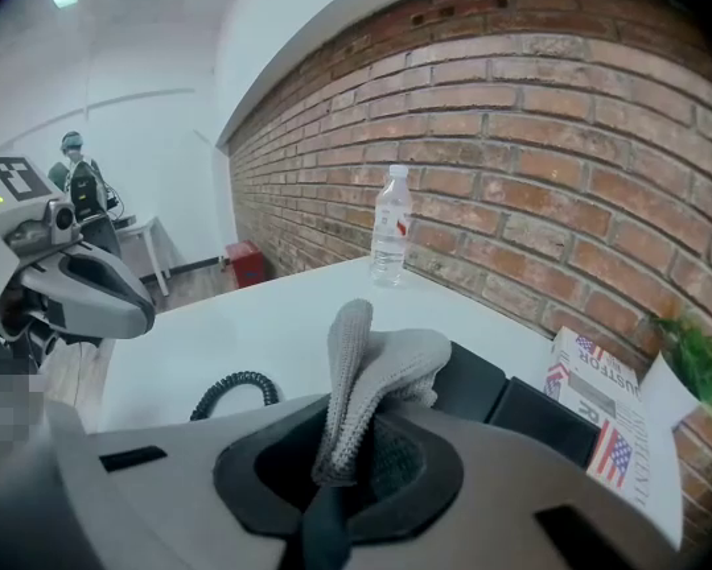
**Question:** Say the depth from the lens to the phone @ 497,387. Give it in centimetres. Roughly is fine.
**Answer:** 10

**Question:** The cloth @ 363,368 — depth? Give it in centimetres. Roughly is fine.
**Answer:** 10

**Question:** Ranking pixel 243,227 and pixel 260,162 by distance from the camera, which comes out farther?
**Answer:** pixel 243,227

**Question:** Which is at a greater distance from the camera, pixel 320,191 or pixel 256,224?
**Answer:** pixel 256,224

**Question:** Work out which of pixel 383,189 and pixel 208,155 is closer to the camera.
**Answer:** pixel 383,189

